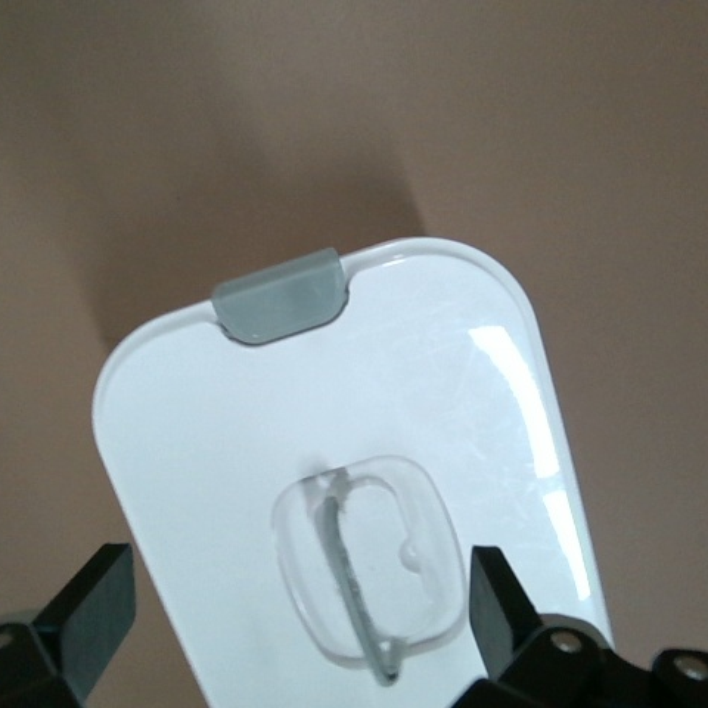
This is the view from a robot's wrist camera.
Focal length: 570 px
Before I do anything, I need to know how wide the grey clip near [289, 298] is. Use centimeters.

3.4 centimeters

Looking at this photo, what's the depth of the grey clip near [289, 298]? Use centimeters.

27.3 centimeters

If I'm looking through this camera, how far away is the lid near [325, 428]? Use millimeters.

295 millimeters

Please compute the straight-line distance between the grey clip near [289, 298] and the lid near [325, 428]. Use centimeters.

7.0 centimeters

